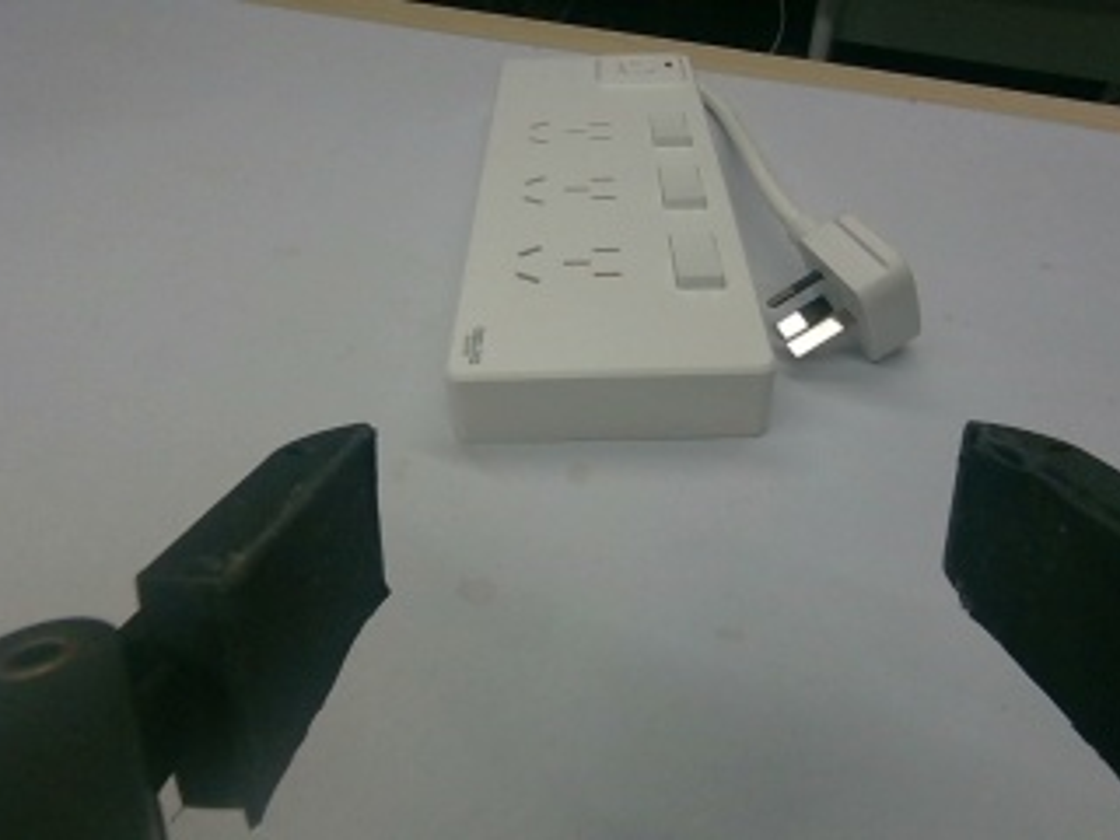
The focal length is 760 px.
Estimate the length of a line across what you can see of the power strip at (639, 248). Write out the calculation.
True size ≈ 8.3 cm
Edge pixels: (470, 248), (740, 248)
Apparent size = 740 - 470 = 270 px
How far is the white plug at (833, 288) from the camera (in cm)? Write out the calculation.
True size ≈ 3.6 cm
Edge pixels: (789, 288), (915, 288)
Apparent size = 915 - 789 = 126 px
Depth = focal length × true size / apparent size = 760 × 3.6 / 126 = 21.7 cm
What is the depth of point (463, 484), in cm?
20.1
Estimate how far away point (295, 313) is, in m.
0.256
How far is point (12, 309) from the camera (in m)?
0.262
